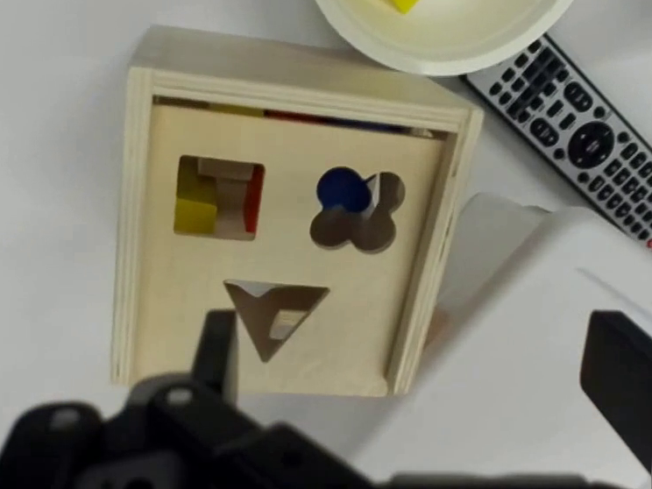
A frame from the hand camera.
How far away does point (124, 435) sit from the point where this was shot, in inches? About 4.3 inches.
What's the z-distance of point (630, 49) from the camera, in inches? About 16.5 inches.
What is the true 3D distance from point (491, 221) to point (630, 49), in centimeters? About 14.5 centimeters.
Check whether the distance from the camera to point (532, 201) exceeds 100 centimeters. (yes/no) No.
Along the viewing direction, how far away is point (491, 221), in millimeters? About 392 millimeters.
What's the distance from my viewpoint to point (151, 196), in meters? About 0.279 meters.
